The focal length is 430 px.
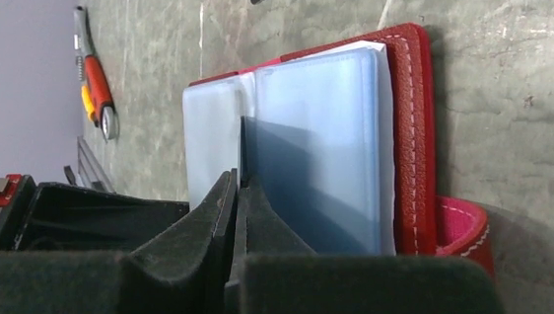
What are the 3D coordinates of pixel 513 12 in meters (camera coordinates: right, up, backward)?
(0.047, 0.029, -0.085)

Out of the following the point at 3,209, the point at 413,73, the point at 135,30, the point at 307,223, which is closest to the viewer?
the point at 413,73

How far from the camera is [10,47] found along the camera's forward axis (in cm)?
61.6

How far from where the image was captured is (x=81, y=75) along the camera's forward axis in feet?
1.852

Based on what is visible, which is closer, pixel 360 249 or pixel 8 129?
pixel 360 249

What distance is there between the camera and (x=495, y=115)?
0.091m

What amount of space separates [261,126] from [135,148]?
0.814ft

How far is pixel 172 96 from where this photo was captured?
0.894 feet

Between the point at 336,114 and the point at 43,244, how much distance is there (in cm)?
16.5

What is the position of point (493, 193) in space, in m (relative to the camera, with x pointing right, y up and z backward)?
(0.046, -0.007, -0.094)

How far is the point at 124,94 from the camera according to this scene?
0.392m

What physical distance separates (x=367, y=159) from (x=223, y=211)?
3.8 centimetres

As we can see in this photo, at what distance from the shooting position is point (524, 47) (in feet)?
0.276

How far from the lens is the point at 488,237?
0.303 feet

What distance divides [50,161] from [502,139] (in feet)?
2.438

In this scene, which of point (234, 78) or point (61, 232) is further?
point (61, 232)

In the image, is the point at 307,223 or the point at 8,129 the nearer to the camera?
the point at 307,223

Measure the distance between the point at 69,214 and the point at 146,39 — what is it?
0.504 ft

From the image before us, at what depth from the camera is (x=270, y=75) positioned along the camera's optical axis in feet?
0.479

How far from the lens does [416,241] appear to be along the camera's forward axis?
0.345ft

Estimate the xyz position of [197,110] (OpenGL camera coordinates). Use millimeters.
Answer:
(-38, 23, -202)

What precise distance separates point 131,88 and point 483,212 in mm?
328

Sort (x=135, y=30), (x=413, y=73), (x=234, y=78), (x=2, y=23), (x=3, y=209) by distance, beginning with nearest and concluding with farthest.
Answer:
(x=413, y=73)
(x=234, y=78)
(x=3, y=209)
(x=135, y=30)
(x=2, y=23)
